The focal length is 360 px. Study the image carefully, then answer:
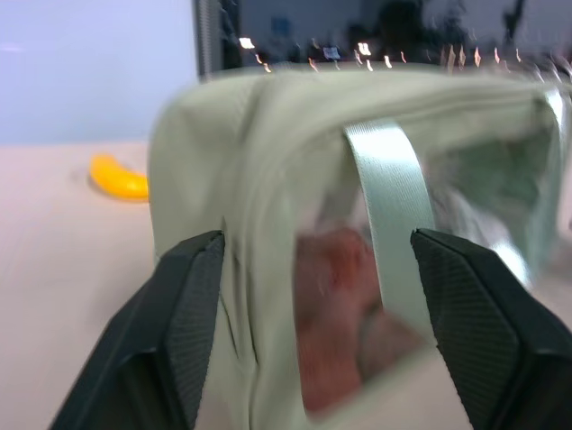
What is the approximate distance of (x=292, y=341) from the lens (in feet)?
0.425

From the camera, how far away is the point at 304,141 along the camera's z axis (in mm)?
113

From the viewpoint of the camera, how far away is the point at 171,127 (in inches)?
5.46

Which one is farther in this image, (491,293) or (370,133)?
(370,133)

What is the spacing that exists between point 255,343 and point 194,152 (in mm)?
75

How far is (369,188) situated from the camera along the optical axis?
4.72 inches

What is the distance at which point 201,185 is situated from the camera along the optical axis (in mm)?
139

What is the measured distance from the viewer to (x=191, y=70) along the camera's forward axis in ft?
2.679

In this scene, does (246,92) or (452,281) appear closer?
(452,281)

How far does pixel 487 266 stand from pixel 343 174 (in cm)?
6.2

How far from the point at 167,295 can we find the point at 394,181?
8.6cm

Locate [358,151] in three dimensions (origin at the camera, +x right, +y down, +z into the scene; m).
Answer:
(0.025, -0.021, 0.120)

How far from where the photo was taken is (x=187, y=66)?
31.86 inches

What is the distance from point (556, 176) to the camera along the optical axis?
20.2cm

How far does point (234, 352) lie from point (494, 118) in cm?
16.3

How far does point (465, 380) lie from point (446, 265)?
0.025 metres

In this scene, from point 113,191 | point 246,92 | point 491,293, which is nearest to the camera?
point 491,293

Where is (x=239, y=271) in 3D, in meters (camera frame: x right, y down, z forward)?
(-0.014, 0.018, 0.109)

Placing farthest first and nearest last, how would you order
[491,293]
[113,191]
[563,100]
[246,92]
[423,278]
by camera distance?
1. [113,191]
2. [563,100]
3. [246,92]
4. [423,278]
5. [491,293]

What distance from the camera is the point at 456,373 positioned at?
0.077 metres

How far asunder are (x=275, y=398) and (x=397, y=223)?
0.262 ft

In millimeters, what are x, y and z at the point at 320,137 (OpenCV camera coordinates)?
(11, -26, 117)

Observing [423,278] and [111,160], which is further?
[111,160]
